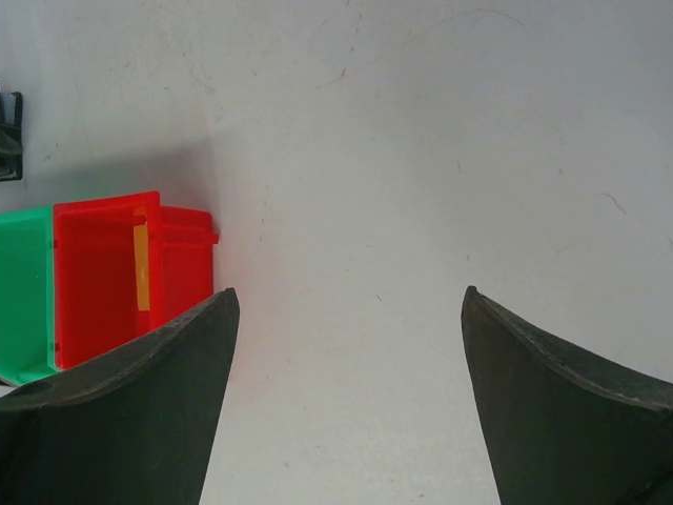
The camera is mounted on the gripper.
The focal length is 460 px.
Input: The spot at (x=35, y=193) is how far from the spot at (x=523, y=399) in cm?
Output: approx. 59.9 centimetres
Input: How far from the camera would you say the spot at (x=9, y=417) is in cm?
Output: approx. 5.3 centimetres
Input: Estimate the camera's range to the spot at (x=35, y=193). I need it in cm.
Output: approx. 53.8 centimetres
Input: Depth check: is the spot at (x=250, y=133) in front of the spot at (x=473, y=256) from the camera's point of view? Answer yes or no.
Output: no
